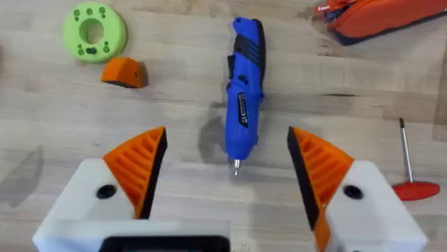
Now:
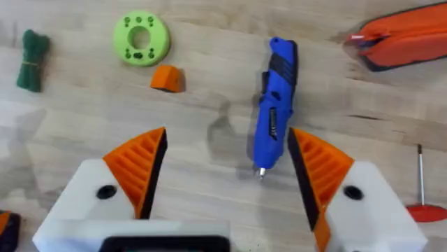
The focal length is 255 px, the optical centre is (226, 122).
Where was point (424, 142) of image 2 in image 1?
[405, 115]
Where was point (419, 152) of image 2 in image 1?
[402, 127]
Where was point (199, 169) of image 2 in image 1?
[171, 167]
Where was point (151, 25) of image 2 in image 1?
[103, 16]
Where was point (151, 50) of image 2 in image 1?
[105, 44]
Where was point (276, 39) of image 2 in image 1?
[238, 19]
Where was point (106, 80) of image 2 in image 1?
[61, 82]
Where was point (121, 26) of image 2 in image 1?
[71, 21]
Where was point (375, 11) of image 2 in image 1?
out of view
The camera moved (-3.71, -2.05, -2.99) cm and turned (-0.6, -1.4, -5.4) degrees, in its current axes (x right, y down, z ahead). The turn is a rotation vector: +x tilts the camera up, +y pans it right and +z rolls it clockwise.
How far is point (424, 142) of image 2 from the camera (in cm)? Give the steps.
Same point in image 1: (405, 115)
Lens distortion: small
With the camera's turn undone = (405, 115) rotated by (0.6, 1.4, 5.4) degrees = (414, 130)
Shift in y = 130 - 142 = -12 px
Pixels from centre = 130 - 122 = 8 px
Depth = (focal length * move down - pixels from centre * move ahead) / shift = (255 * (-2.05) - 8 * (-2.99)) / (-12) = (-522.75 - (-23.92)) / (-12) = -498.83 / (-12) = 41.6 cm
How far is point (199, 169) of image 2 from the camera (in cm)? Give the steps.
Same point in image 1: (171, 167)
Lens distortion: small
With the camera's turn undone = (171, 167) rotated by (0.6, 1.4, 5.4) degrees = (174, 159)
Shift in x = 174 - 199 = -25 px
Pixels from centre = 174 - 226 = -52 px
Depth = (focal length * move right - pixels from centre * move ahead) / shift = (255 * (-3.71) - (-52) * (-2.99)) / (-25) = (-946.05 - 155.48) / (-25) = -1101.53 / (-25) = 44.1 cm
